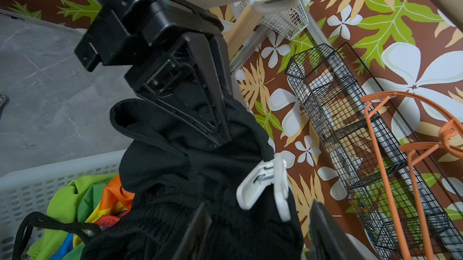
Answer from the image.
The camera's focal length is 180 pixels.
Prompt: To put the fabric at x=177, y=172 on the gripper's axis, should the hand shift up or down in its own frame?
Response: Down

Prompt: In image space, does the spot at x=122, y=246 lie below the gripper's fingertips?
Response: Yes

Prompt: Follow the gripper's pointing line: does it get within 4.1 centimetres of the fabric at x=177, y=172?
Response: No

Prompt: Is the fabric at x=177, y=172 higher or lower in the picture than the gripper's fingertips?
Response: Higher

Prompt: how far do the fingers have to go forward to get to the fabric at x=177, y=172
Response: Around 61 millimetres

